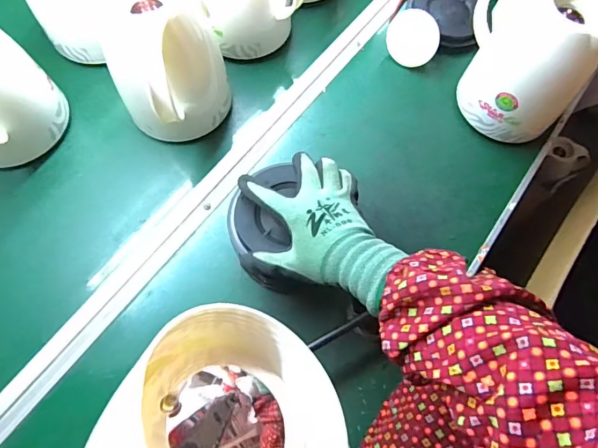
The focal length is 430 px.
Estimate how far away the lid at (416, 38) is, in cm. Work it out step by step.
Edges: (412, 8), (412, 69)
Actual size ~ 10.0 cm
Size in the image = 69 - 8 = 61 px
Depth = focal length * actual size / size in the image = 430 * 10.0 / 61 = 70.5 cm
